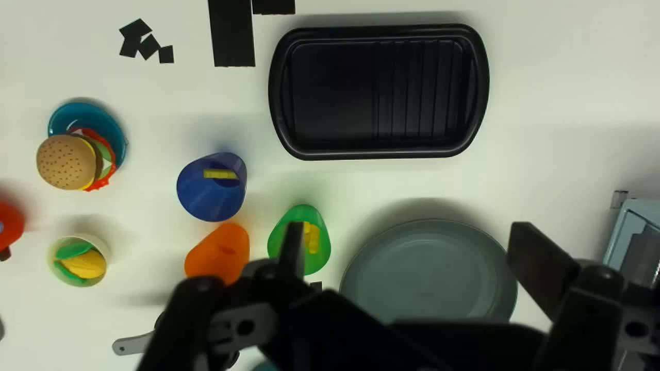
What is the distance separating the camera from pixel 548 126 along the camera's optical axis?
47.7cm

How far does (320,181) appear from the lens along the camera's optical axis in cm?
50.6

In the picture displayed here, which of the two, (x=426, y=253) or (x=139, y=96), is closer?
(x=139, y=96)

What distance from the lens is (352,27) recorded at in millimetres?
432

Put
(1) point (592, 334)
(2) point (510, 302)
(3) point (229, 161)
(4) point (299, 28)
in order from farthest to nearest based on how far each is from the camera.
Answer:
(2) point (510, 302)
(3) point (229, 161)
(4) point (299, 28)
(1) point (592, 334)

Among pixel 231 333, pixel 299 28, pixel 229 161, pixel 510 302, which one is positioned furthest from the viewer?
pixel 510 302

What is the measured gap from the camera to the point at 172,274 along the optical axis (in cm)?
56.7

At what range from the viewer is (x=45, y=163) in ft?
1.432

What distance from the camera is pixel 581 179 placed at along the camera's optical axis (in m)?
0.502

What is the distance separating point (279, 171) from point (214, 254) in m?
0.133

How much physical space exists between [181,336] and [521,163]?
499mm

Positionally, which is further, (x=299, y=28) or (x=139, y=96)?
(x=139, y=96)

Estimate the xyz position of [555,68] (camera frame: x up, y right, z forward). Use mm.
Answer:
(141, 267, 451)

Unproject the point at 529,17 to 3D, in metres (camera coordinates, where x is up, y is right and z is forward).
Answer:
(0.193, 0.225, 0.431)

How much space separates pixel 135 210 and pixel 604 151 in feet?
2.070

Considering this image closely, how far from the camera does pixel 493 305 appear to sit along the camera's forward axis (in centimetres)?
56.9

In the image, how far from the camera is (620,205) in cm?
51.6

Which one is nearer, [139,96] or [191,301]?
[191,301]

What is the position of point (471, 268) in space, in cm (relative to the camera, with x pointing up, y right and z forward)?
(-11.9, 20.4, 55.2)

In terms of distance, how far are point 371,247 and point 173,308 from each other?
44.8 cm

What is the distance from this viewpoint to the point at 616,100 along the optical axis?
0.464 meters

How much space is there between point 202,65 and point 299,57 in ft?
0.384

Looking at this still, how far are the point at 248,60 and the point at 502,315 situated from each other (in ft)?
1.658
